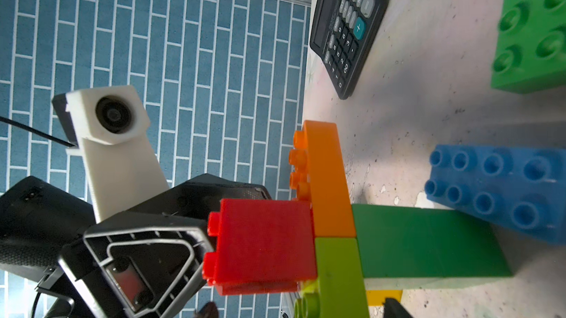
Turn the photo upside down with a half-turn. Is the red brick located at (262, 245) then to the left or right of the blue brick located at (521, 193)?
right
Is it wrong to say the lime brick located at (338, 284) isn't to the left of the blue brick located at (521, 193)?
yes
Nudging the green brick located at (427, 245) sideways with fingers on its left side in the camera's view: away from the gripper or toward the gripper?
away from the gripper
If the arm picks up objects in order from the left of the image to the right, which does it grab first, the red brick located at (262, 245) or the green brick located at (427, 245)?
the red brick
